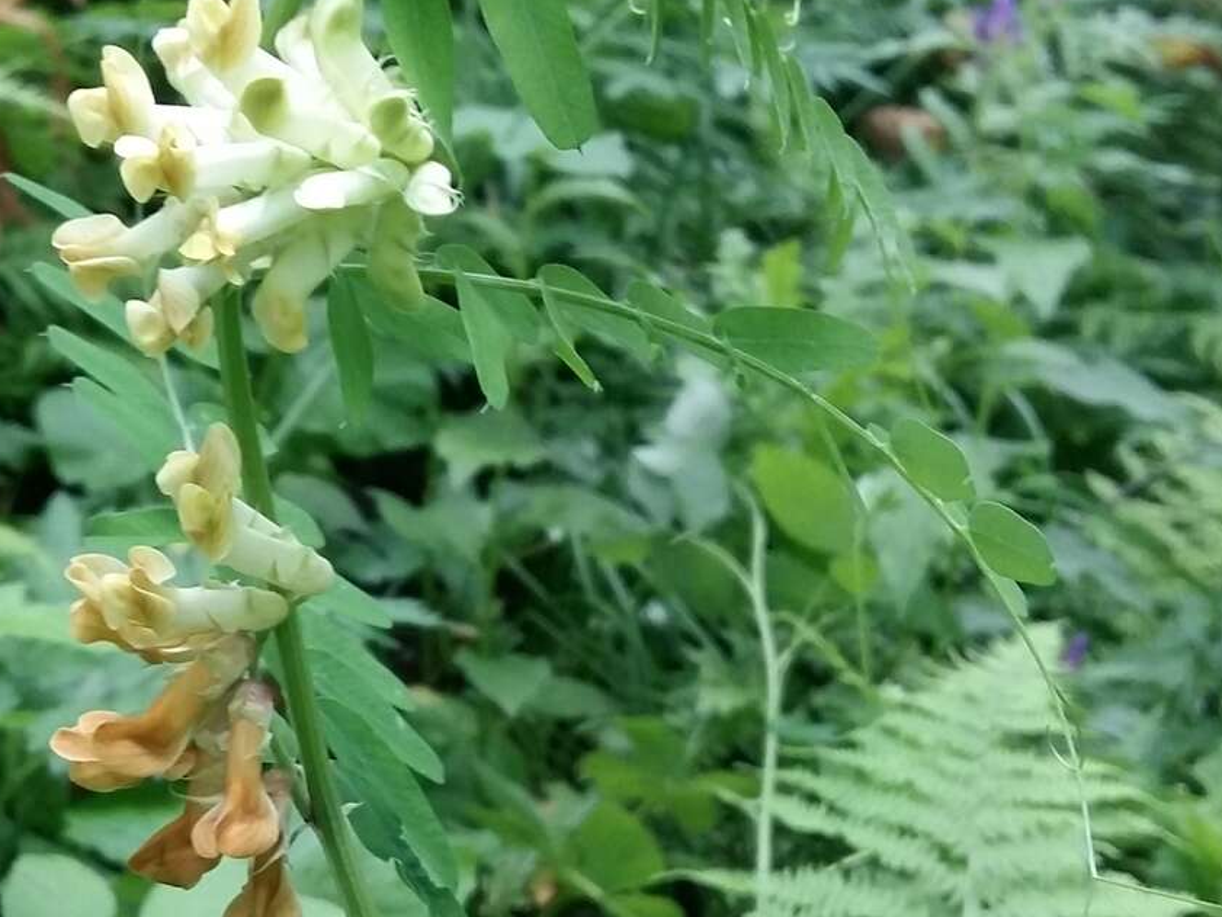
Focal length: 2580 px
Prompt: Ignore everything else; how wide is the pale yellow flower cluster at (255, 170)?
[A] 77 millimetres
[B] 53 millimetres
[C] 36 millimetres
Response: C

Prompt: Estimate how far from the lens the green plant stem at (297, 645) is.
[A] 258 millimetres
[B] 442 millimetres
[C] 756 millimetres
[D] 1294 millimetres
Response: A

